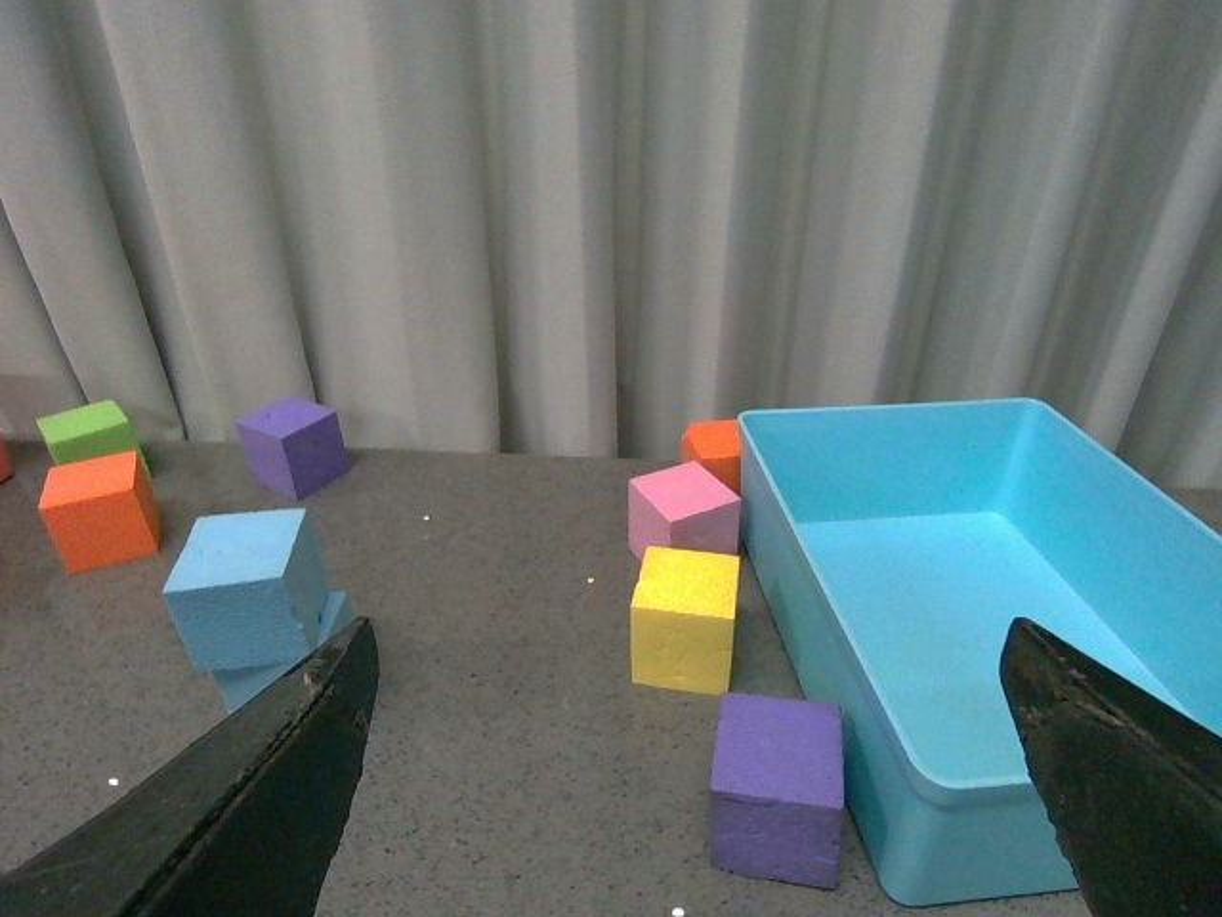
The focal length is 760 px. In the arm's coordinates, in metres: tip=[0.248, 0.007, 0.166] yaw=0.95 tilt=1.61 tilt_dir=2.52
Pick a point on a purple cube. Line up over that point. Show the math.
Purple cube: pixel (778, 784)
Where the gripper would land: below the image
Error right in the image ≈ 0.059 m
Error up in the image ≈ 0.154 m
Image right, in the arm's axes = (cos(yaw), sin(yaw)) = (cos(0.95), sin(0.95)) = (0.582, 0.813)
Image up, in the arm's axes = (-sin(yaw), cos(yaw)) = (-0.813, 0.582)
Move = error right * image right + error up * image up = 0.059 * (0.582, 0.813) + 0.154 * (-0.813, 0.582) = (-0.091, 0.138) m
Goal = tip + move = (0.248, 0.007) + (-0.091, 0.138) = (0.157, 0.145) m
Distance to move = sqrt((-0.091)^2 + 0.138^2) = 0.165 m
Lined up before the move (within 0.02 m)? 0.165 >= 0.02, so no
